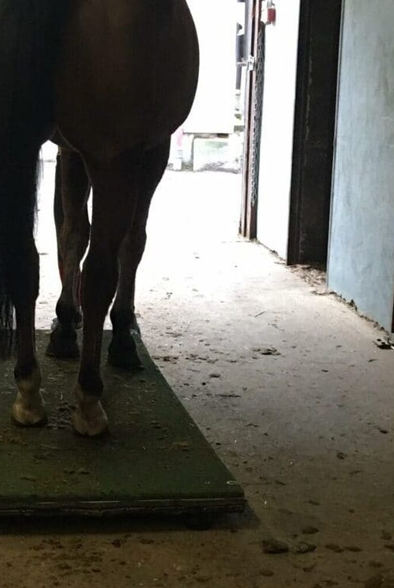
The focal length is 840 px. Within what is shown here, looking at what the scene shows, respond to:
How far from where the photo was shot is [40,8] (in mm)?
1923

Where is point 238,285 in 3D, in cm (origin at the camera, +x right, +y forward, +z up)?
(21, 436, 5)

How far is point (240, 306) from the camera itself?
13.1 feet

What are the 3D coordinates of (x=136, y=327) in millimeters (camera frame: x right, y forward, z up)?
(-217, 3022, -117)

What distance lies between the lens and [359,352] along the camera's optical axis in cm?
347

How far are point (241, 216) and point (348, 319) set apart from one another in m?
1.88

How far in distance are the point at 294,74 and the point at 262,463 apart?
9.27ft

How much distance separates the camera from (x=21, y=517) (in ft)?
6.63

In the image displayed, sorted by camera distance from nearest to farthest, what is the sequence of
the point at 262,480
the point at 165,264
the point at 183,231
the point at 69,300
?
the point at 262,480 → the point at 69,300 → the point at 165,264 → the point at 183,231

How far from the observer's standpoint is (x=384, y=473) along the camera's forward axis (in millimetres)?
2463

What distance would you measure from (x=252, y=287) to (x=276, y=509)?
7.18 feet

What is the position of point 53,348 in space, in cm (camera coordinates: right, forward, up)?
(-50, 293, -19)

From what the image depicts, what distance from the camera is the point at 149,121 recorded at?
2.15m

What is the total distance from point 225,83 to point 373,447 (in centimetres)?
706

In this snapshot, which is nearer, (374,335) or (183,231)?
(374,335)

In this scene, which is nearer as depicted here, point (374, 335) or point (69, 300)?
point (69, 300)

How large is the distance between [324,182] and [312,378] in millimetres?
1961

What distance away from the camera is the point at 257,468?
8.01 feet

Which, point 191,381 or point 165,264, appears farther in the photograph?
point 165,264

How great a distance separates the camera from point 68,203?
9.12 ft

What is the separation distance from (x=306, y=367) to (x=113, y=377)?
0.84 metres

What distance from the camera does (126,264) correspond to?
2.84m

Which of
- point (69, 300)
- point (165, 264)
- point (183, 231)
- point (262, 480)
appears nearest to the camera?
point (262, 480)
